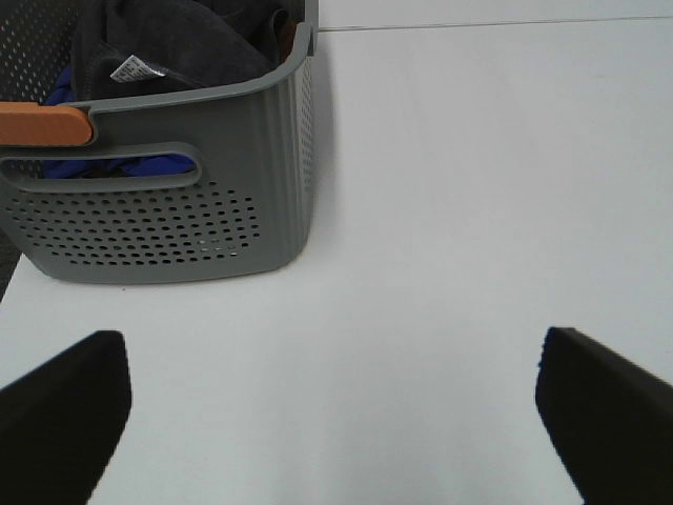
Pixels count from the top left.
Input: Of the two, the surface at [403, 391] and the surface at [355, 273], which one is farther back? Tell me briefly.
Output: Looks like the surface at [355, 273].
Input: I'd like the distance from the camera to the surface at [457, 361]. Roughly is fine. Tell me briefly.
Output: Around 15 inches.
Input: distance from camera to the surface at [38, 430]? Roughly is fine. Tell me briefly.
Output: It's about 3 inches away.
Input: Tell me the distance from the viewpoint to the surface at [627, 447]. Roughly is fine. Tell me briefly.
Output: That's 4 inches.
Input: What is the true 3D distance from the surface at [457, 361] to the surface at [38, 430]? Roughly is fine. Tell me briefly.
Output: Estimated: 13 inches.
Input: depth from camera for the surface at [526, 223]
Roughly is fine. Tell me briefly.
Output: 19 inches from the camera.
